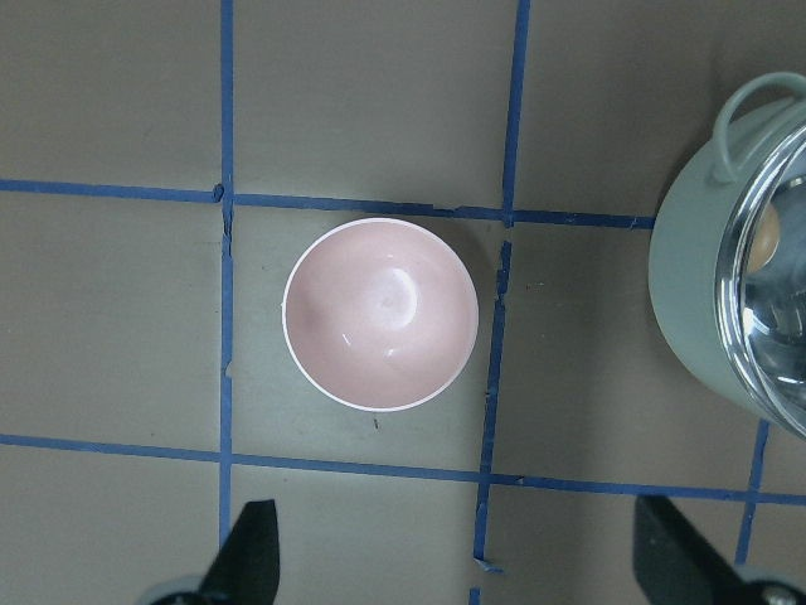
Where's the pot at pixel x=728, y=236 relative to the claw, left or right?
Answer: right
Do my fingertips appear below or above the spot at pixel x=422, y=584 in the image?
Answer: above
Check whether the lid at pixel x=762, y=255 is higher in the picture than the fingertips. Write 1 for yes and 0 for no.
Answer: 1
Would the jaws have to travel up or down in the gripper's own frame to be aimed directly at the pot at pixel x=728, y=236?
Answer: up
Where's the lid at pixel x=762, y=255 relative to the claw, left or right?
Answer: right
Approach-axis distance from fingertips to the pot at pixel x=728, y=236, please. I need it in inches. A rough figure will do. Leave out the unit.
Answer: 8
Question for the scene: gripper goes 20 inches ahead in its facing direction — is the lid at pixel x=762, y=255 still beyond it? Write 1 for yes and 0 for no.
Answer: 0
